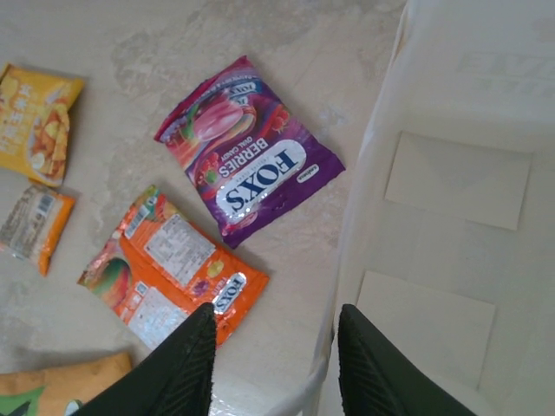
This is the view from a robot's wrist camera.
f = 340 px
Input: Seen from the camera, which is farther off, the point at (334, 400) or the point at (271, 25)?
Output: The point at (271, 25) is the farther one.
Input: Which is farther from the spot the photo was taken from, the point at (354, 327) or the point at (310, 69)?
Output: The point at (310, 69), I'd say.
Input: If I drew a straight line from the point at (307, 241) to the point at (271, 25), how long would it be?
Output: roughly 23.6cm
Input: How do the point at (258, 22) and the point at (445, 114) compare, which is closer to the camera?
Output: It's the point at (445, 114).
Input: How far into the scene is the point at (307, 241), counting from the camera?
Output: It's about 33.1cm away.
